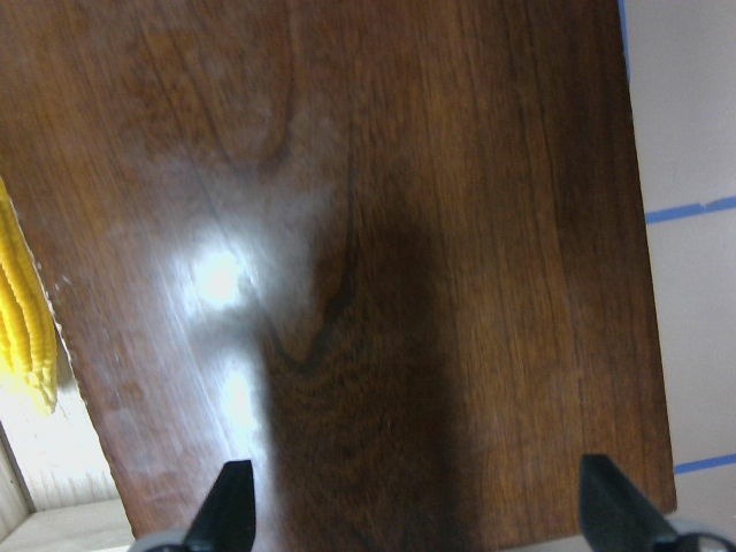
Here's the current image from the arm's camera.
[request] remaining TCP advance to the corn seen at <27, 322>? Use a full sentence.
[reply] The forward distance from the fingertips along the tool axis to the corn seen at <27, 322> is 5.2 inches.
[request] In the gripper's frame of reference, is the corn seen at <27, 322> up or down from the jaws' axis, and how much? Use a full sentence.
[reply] To bring the jaws onto the corn seen at <27, 322> vertically in the wrist view, the gripper should travel 0.7 inches up.
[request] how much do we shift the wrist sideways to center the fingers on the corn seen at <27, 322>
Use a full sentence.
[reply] The off-center distance of the corn seen at <27, 322> from the gripper centerline is 8.0 inches left.
